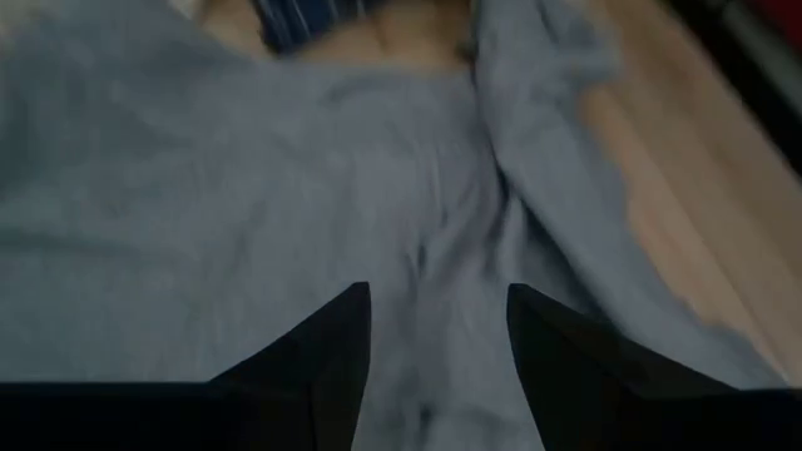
To grasp the grey shirt near (251,226), the jaws have to slide left.
The fingertips would come level with the grey shirt near (251,226) after a forward move of 14.2cm.
